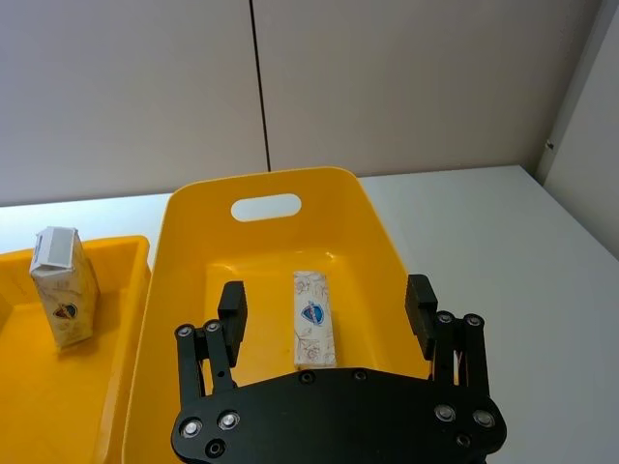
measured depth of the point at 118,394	278 millimeters
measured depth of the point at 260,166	606 millimeters
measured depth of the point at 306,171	430 millimeters
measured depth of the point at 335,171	432 millimeters
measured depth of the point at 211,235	449 millimeters
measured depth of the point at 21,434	321 millimeters
